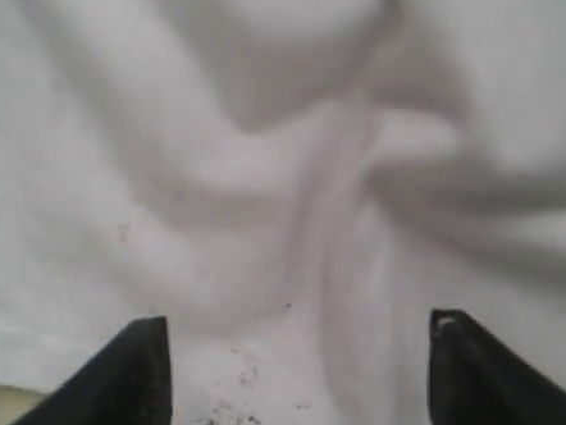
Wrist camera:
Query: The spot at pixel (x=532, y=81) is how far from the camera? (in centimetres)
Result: Roughly 12.3 centimetres
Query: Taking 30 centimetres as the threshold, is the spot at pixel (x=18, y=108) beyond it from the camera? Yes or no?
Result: No
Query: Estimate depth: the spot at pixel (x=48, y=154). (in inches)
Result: Roughly 6.0 inches
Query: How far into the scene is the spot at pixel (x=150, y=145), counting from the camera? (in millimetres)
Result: Roughly 145 millimetres
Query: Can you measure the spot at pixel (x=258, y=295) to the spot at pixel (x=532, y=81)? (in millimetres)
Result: Roughly 82 millimetres
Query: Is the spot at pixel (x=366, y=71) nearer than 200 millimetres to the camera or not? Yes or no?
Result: Yes
